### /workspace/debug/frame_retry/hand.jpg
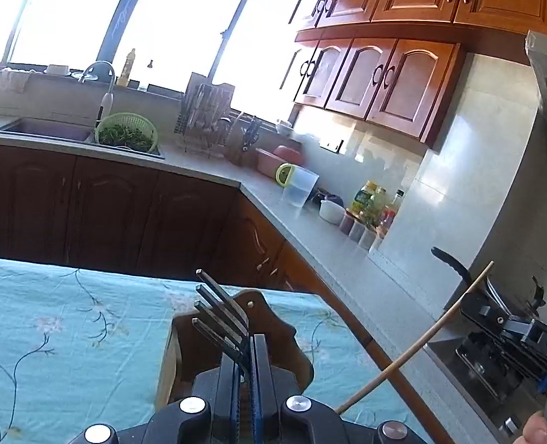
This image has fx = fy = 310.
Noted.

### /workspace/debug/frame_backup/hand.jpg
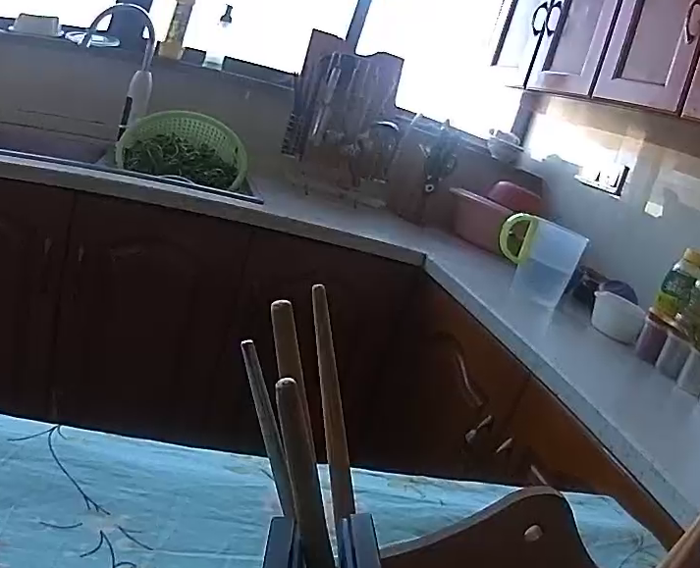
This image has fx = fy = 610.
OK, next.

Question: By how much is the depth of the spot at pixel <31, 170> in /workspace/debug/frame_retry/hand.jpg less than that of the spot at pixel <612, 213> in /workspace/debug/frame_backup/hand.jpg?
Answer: 2.1 ft.

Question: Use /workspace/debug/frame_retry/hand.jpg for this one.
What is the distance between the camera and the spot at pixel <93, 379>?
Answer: About 1.0 ft.

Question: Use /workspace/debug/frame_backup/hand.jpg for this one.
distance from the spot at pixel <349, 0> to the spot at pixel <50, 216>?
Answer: About 3.8 ft.

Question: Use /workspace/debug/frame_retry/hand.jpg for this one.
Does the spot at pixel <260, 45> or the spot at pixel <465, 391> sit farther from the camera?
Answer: The spot at pixel <260, 45>.

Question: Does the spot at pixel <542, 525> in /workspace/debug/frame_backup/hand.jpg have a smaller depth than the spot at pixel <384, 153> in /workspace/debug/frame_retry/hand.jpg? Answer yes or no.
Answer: Yes.

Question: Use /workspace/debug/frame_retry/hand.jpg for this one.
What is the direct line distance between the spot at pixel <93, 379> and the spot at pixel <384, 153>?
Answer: About 5.1 ft.

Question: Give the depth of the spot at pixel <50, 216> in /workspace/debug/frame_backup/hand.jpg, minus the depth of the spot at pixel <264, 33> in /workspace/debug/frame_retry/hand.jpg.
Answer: -2.3 ft.

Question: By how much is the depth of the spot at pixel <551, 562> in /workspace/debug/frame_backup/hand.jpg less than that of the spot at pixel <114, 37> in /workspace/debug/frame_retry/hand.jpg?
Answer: 4.1 ft.

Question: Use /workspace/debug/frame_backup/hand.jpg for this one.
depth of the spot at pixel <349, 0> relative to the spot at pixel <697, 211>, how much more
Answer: About 1.5 ft.

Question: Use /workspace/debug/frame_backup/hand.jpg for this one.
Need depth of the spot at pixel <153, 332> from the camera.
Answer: About 4.1 ft.

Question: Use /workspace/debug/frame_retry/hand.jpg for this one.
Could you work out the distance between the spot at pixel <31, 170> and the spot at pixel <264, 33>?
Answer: About 5.4 ft.

